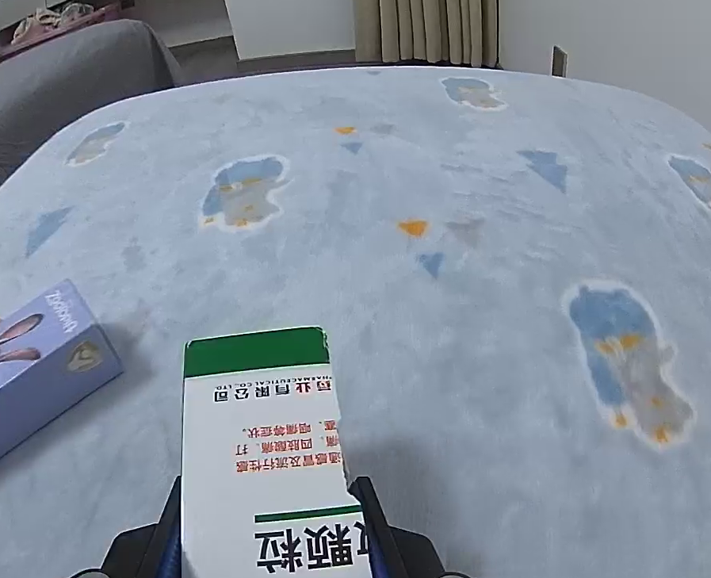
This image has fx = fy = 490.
(1) At what distance from the camera does the point at column 3, row 145 appear?
Solution: It's 61.5 cm away.
(2) For this image, is the point at column 640, row 435 less than 8 cm away from the camera?
Solution: no
(3) Is the blue patterned blanket at column 507, row 334 at less than 40 cm from the camera?
Solution: yes
(4) What is the depth value of the point at column 84, row 36?
Solution: Somewhere near 88.4 cm.
(5) how far away is the point at column 27, row 35 from the camera in this shot
Solution: Estimated at 175.5 cm.
(6) Am I right that the point at column 433, row 342 is closer to the camera than the point at column 204, row 252, or not?
Solution: yes
